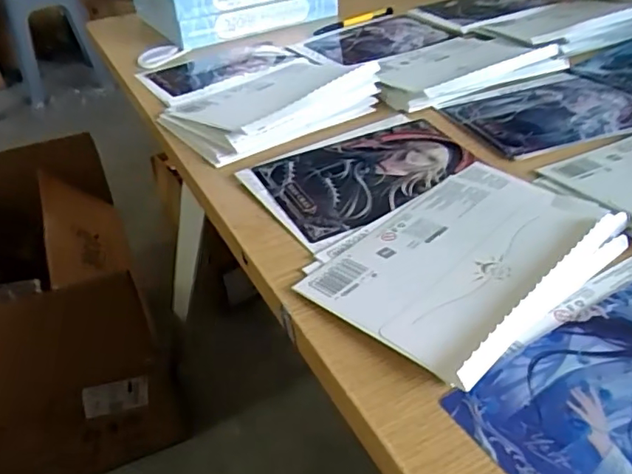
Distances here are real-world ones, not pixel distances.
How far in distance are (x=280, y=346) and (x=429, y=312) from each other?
94.9 cm

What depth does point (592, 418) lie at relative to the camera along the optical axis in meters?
0.278

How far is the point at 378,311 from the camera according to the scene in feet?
1.088

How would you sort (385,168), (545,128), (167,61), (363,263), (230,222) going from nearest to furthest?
(363,263) < (230,222) < (385,168) < (545,128) < (167,61)

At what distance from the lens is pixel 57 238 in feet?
3.868

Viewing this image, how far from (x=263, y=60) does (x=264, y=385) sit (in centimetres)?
70.0

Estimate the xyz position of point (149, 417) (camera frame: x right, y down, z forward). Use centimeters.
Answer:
(-32.4, 35.1, 109.5)

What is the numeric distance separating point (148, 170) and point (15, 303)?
77.1cm

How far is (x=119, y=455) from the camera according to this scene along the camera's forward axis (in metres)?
1.043

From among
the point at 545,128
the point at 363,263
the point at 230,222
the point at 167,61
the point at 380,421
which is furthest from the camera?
the point at 167,61

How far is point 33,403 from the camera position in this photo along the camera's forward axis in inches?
35.99

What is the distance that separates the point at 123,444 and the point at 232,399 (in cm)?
22.8

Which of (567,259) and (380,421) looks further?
(567,259)

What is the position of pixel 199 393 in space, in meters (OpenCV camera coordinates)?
(-0.237, 0.319, 1.149)

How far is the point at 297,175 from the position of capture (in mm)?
466

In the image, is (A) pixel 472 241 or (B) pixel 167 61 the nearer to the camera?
(A) pixel 472 241

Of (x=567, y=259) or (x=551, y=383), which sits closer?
(x=551, y=383)

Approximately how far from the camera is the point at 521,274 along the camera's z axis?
13.57 inches

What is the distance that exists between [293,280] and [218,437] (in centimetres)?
84.5

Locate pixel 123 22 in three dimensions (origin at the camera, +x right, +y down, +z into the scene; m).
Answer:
(-0.281, -0.314, 0.823)

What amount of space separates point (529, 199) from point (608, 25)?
37.6 cm

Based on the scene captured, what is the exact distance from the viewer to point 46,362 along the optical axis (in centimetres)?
88.7

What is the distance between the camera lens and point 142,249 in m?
1.644
